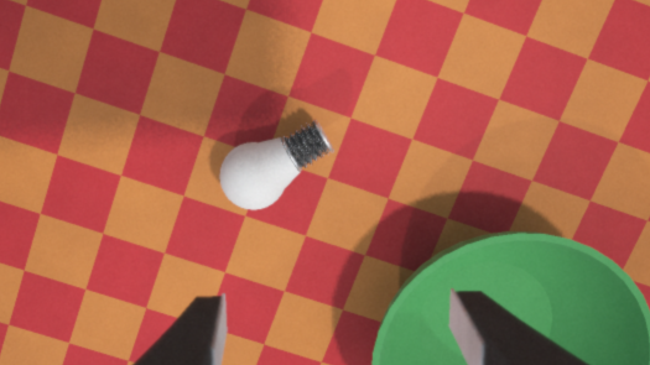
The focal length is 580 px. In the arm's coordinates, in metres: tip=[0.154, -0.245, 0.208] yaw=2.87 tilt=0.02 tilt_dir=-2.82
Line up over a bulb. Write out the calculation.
Bulb: pixel (270, 166)
Spot straight below the gripper: (306, 158)
Error right in the image ≈ -0.015 m
Error up in the image ≈ -0.002 m
Image right, in the arm's axes = (cos(yaw), sin(yaw)) = (cos(2.87), sin(2.87)) = (-0.963, 0.268)
Image up, in the arm's axes = (-sin(yaw), cos(yaw)) = (-0.268, -0.963)
Move = error right · image right + error up · image up = -0.015 · (-0.963, 0.268) + (-0.002) · (-0.268, -0.963) = (0.015, -0.002) m
Goal = tip + move = (0.154, -0.245) + (0.015, -0.002) = (0.169, -0.247) m
Length of the move = √(0.015² + (-0.002)²) = 0.015 m
Lined up before moving (within 0.02 m)? 0.015 < 0.02, so yes
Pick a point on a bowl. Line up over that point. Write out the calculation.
Bowl: pixel (535, 291)
Spot straight below the gripper: (306, 158)
Error right in the image ≈ 0.107 m
Error up in the image ≈ -0.073 m
Image right, in the arm's axes = (cos(yaw), sin(yaw)) = (cos(2.87), sin(2.87)) = (-0.963, 0.268)
Image up, in the arm's axes = (-sin(yaw), cos(yaw)) = (-0.268, -0.963)
Move = error right · image right + error up · image up = 0.107 · (-0.963, 0.268) + (-0.073) · (-0.268, -0.963) = (-0.083, 0.099) m
Goal = tip + move = (0.154, -0.245) + (-0.083, 0.099) = (0.071, -0.146) m
Length of the move = √((-0.083)² + 0.099²) = 0.129 m
Lined up before moving (within 0.02 m)? 0.129 ≥ 0.02, so no
